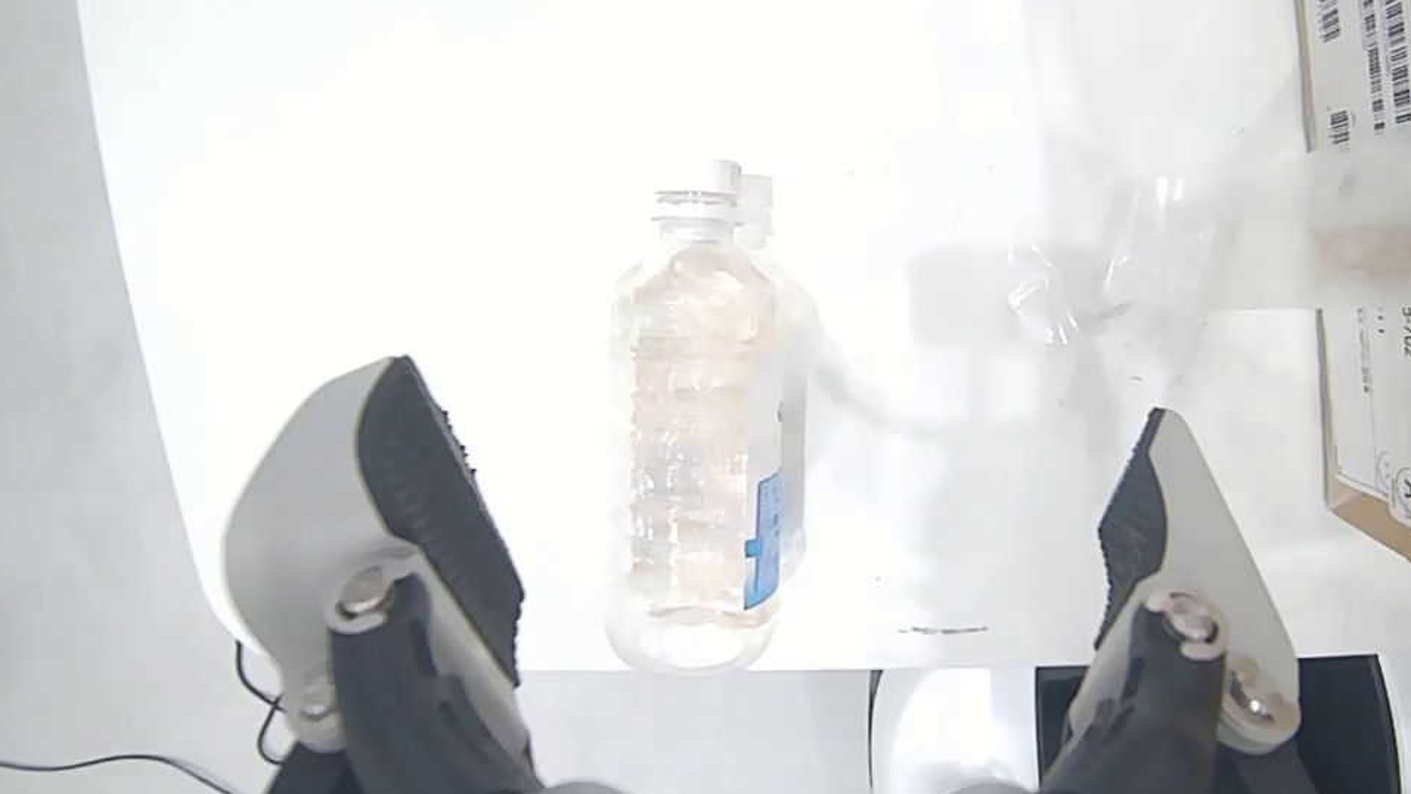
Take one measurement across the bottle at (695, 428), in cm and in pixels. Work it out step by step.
Real size ≈ 17.2 cm
Endpoints: (693, 672), (698, 170)
Size in the image = √((698 − 693)² + (672 − 170)²) = 502 px
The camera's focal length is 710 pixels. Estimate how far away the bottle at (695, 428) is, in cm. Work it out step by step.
Depth = focal length × real size ÷ size in the image = 710 × 17.2 ÷ 502 = 24.3 cm
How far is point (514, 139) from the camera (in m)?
0.283
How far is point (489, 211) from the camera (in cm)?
29.0
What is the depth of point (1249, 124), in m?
0.251
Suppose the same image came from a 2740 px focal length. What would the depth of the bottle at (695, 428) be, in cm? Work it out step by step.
Depth = focal length × real size ÷ size in the image = 2740 × 17.2 ÷ 502 = 93.9 cm
